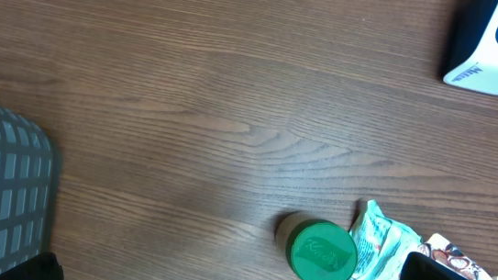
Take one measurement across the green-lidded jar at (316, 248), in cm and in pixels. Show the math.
True size ≈ 6.4 cm
Opposite edges: (290, 267), (344, 230)
Apparent size = √((344 - 290)² + (267 - 230)²) = 65 px
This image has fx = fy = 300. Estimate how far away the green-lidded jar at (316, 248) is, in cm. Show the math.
Distance = focal length · true size / apparent size = 300 · 6.4 / 65 = 29.5 cm
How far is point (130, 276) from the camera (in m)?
0.380
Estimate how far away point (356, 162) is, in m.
0.376
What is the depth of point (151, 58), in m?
0.390
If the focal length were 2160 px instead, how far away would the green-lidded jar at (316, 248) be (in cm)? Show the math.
Distance = focal length · true size / apparent size = 2160 · 6.4 / 65 = 212.7 cm
